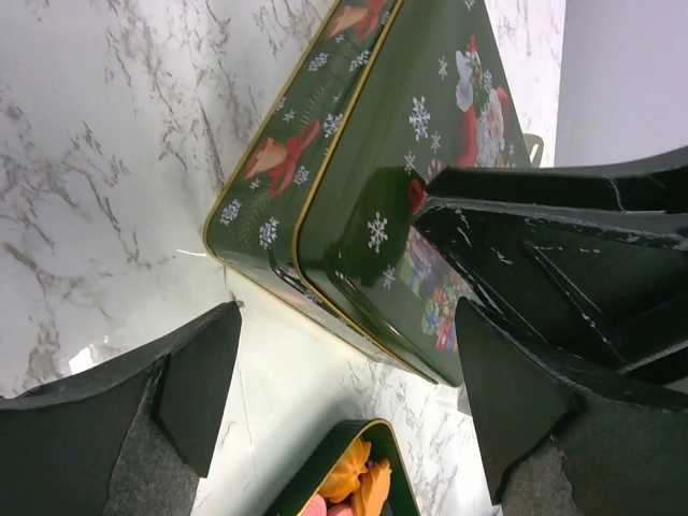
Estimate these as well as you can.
how far away is the tin seen at [324, 161] from the camera in this shot
1) 7 cm 2) 14 cm 3) 21 cm 4) 10 cm
Answer: 2
how far away is the spot at pixel [441, 30] from the camera in this shot
1) 17 cm 2) 31 cm 3) 57 cm 4) 103 cm
Answer: 1
how far away is the spot at pixel [194, 264] from the camera in this shot
1) 27 cm 2) 17 cm 3) 42 cm 4) 11 cm
Answer: 2
how far away is the spot at pixel [103, 369] from the camera in this shot
1) 5 cm 2) 9 cm
Answer: 2
